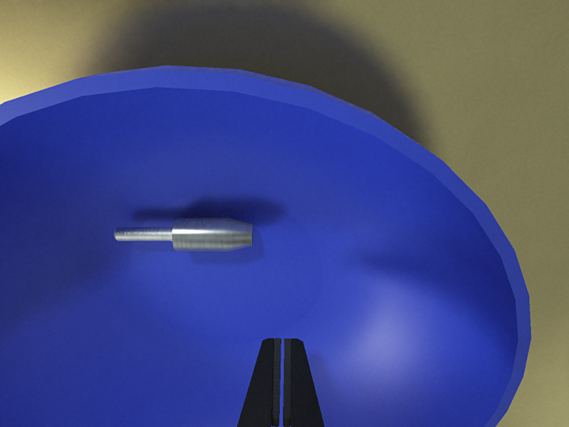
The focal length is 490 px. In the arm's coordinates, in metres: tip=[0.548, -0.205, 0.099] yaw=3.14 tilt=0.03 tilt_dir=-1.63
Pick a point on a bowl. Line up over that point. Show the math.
Bowl: pixel (314, 271)
Where the gripper would land: (283, 290)
Offset right in the image: about 0.010 m
Offset up in the image: about 0.008 m
Image right, in the arm's axes = (cos(yaw), sin(yaw)) = (cos(3.14), sin(3.14)) = (-1.000, 0.002)
Image up, in the arm's axes = (-sin(yaw), cos(yaw)) = (-0.002, -1.000)
Move = offset right * image right + offset up * image up = 0.010 * (-1.000, 0.002) + 0.008 * (-0.002, -1.000) = (-0.010, -0.008) m
New position = tip + move = (0.548, -0.205) + (-0.010, -0.008) = (0.538, -0.213) m
Distance to move = sqrt((-0.010)^2 + (-0.008)^2) = 0.013 m
Lined up before the move (within 0.02 m)? 0.013 < 0.02, so yes
